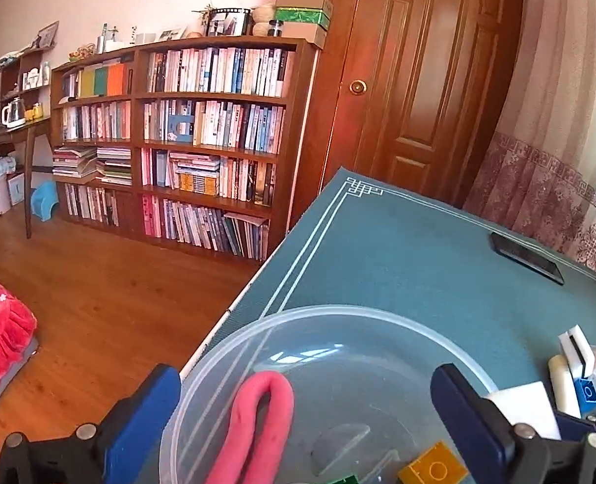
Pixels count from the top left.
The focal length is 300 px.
The spot at 274,296 — depth?
Roughly 27.7 centimetres.
What is the distance between the camera and the spot at 451,302?
Estimated at 30.4 centimetres.
The spot at 365,386 is how far from the camera?
About 19.8 centimetres.
